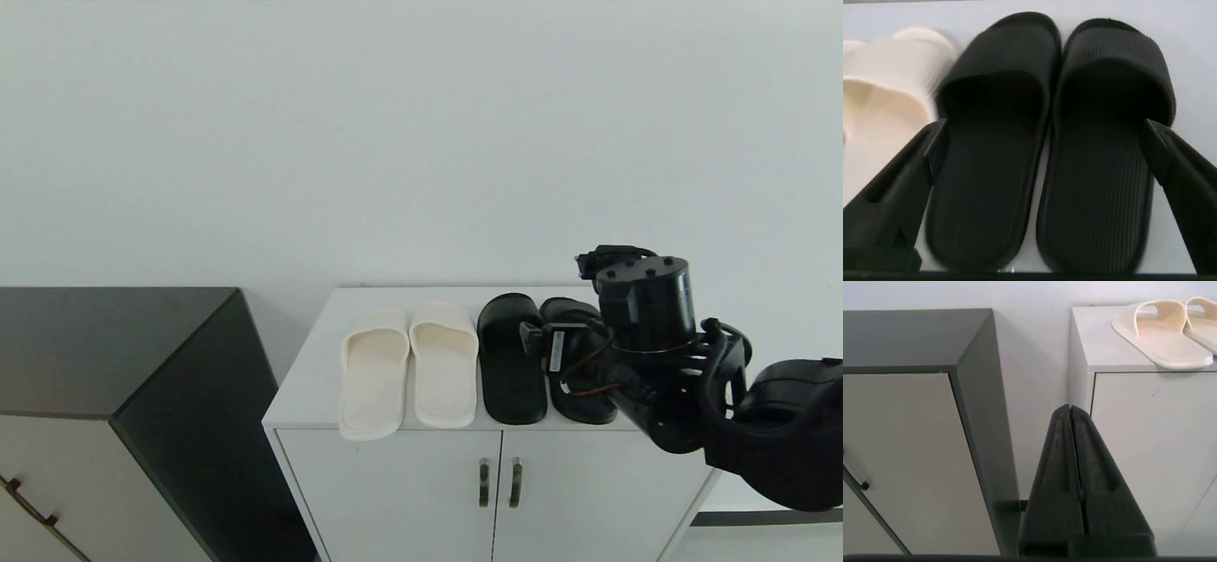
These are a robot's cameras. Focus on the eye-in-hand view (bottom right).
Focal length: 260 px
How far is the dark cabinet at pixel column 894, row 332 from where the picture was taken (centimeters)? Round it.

35 cm

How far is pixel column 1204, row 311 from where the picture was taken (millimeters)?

306 mm

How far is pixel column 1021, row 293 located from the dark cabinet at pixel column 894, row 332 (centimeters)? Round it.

19 cm

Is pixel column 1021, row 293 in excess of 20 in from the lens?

Nope

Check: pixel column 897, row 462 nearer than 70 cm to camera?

Yep

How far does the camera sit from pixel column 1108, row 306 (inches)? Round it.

16 in

